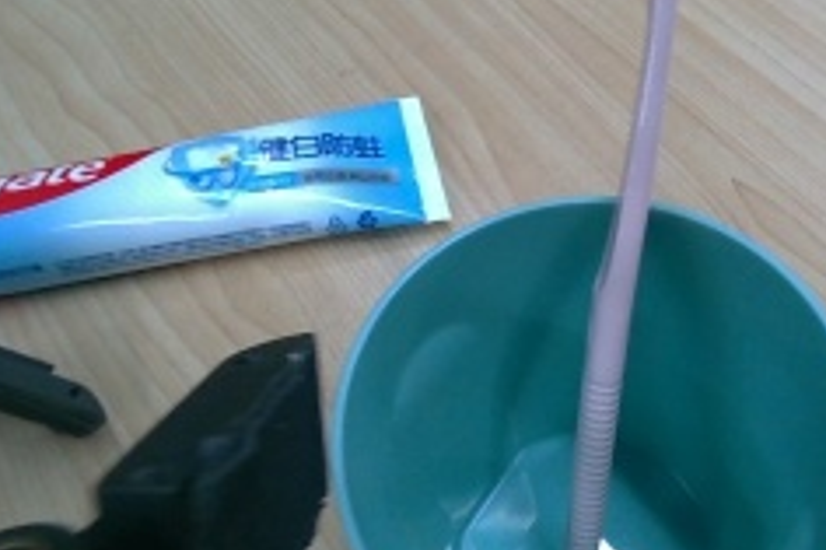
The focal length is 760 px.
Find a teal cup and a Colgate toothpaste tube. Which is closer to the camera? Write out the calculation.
Teal cup: at (736, 488), depth ≈ 17.9 cm
Colgate toothpaste tube: at (334, 173), depth ≈ 26.2 cm
Depths: 17.9 < 26.2
Answer: teal cup
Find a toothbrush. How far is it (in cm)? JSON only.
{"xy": [610, 331], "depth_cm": 14.6}
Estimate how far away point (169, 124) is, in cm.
30.2
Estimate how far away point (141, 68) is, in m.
0.319
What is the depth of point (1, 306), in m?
0.262
